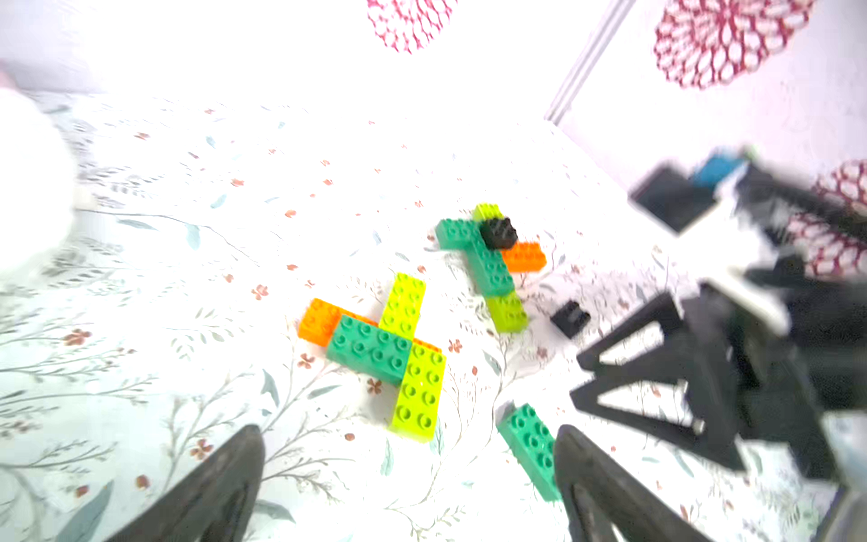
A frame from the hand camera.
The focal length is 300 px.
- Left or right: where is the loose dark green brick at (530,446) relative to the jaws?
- Right, that's it.
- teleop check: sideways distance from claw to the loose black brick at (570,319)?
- Estimate: 183 millimeters to the right.
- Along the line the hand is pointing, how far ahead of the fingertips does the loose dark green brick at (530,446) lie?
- Approx. 99 millimeters.
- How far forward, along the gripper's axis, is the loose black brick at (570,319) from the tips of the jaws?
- Around 227 millimeters forward.
